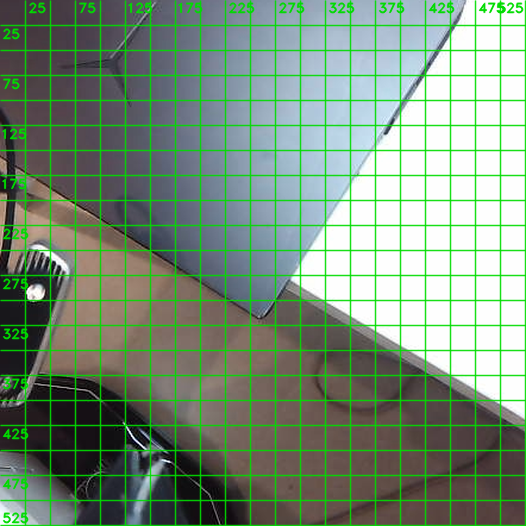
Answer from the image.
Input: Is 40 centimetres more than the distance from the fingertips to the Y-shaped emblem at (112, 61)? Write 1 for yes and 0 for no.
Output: 1
